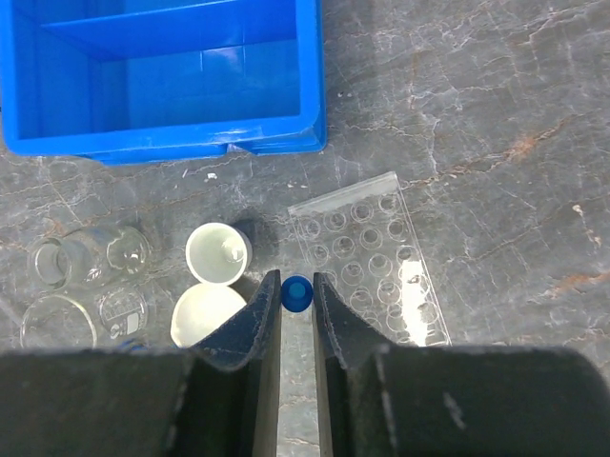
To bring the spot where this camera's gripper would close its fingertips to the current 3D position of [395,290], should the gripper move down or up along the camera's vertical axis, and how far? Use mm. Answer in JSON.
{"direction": "down", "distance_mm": 25}

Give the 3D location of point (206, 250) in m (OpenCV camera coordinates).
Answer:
(-0.070, 0.016, 0.270)

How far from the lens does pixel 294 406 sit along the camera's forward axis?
290 mm

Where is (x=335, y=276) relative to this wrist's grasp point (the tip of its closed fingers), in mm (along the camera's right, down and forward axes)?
(26, 15, 134)

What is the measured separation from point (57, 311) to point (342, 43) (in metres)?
0.32

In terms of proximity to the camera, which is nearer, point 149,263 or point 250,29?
point 250,29

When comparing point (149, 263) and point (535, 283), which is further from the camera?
point (149, 263)

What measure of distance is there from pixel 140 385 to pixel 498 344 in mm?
289

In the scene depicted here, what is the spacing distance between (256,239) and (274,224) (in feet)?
0.06

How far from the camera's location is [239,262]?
27.6cm

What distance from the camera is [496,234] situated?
0.26 m

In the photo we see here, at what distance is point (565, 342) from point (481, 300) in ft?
0.20

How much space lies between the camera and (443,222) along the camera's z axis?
0.27 m

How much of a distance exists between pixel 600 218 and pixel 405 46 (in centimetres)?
18.2

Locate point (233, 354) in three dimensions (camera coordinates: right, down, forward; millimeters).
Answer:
(-14, 25, 73)

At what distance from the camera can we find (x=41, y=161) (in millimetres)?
323

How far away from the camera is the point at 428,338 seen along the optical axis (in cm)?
27.2

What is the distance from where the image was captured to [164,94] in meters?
0.30

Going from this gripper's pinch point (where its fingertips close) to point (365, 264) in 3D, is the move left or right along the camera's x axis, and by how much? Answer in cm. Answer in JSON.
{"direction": "right", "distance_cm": 4.9}

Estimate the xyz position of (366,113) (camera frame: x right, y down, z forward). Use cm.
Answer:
(4.7, -8.6, 27.6)

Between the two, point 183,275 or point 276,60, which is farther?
point 183,275

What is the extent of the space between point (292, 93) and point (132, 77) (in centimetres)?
13.4

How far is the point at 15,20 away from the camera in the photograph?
22.9cm

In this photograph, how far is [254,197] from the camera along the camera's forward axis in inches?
11.49

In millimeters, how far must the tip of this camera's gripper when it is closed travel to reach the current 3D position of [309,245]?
137
